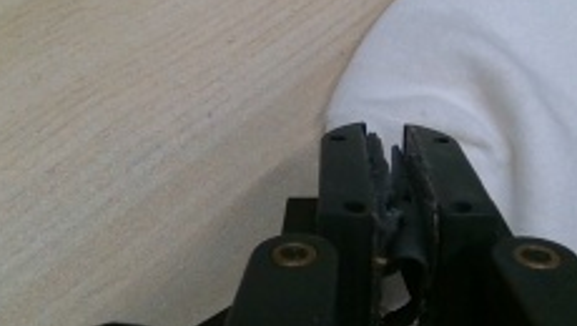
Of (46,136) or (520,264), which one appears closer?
(520,264)

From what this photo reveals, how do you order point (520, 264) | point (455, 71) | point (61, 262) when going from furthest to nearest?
point (455, 71) → point (61, 262) → point (520, 264)

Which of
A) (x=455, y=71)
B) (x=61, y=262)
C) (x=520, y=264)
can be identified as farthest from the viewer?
(x=455, y=71)

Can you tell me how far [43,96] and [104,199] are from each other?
0.088 feet

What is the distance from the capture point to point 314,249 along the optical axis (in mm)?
68

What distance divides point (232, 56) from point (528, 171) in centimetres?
7.1

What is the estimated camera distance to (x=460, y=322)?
71 mm

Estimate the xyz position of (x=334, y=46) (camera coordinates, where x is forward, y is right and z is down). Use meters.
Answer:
(0.128, 0.011, -0.028)

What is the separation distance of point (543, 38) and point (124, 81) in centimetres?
10.2

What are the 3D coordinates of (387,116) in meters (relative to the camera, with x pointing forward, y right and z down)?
(0.113, 0.021, -0.010)

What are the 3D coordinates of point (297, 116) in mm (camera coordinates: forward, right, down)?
(121, 2, -10)

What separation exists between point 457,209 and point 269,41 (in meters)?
0.070

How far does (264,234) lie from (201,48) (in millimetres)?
45

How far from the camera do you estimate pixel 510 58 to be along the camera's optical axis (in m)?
0.129

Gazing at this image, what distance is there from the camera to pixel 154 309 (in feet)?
0.340

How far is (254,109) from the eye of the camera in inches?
4.74

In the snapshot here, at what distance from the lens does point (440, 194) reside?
7.5 centimetres

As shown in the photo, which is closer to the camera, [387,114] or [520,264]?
[520,264]

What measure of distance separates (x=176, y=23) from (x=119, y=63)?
16 mm

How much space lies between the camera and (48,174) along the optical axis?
0.112 metres

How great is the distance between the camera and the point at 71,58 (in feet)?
0.398

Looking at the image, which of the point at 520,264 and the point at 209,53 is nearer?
the point at 520,264

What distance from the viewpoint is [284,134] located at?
4.67 inches
